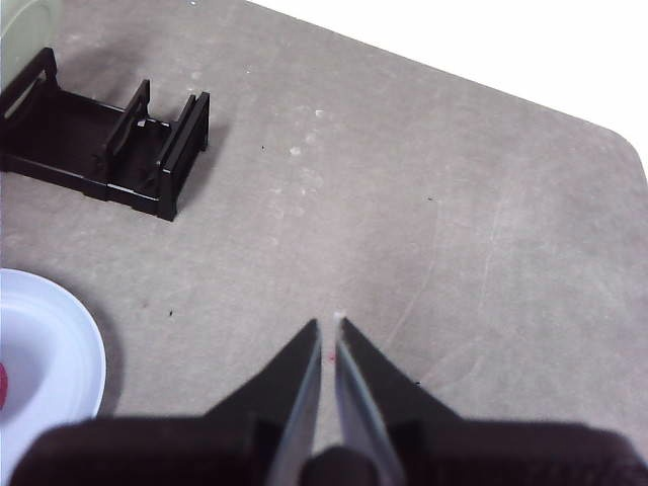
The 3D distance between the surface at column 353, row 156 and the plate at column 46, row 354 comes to 40.4 cm.
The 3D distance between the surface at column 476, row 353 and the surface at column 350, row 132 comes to 32.8 cm.
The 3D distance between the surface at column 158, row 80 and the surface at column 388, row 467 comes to 60.3 cm.
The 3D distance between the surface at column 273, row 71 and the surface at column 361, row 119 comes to 14.2 cm.
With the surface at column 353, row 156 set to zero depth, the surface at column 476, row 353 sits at -10.8 cm.
